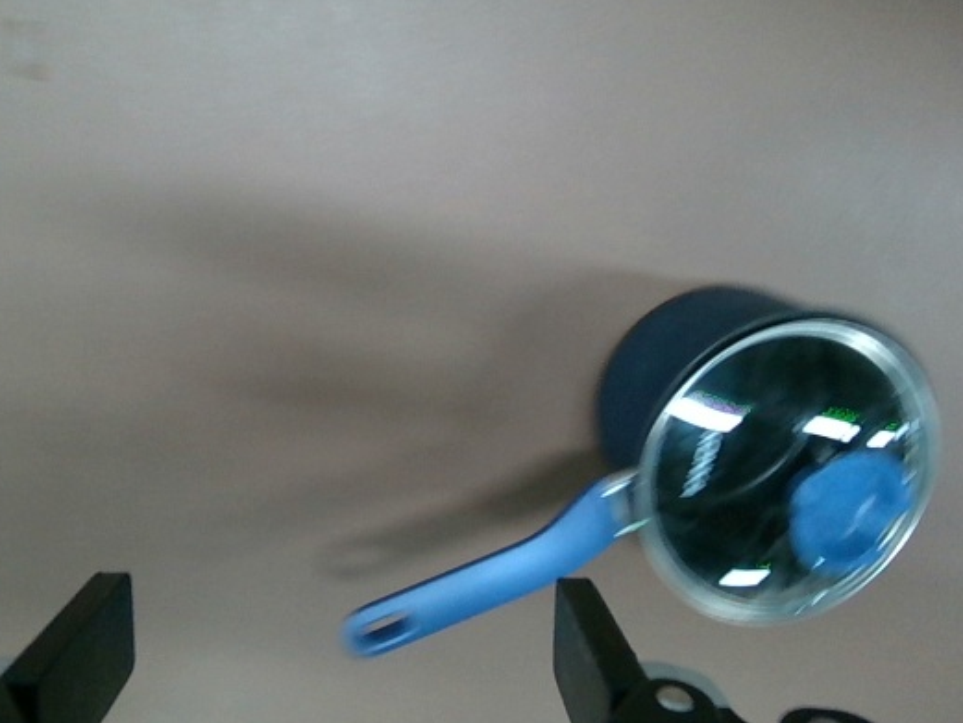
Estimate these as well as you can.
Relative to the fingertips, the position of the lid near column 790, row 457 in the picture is higher.
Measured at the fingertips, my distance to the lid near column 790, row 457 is 312 mm.
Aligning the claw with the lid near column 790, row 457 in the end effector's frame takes 223 mm to the right and 31 mm down.
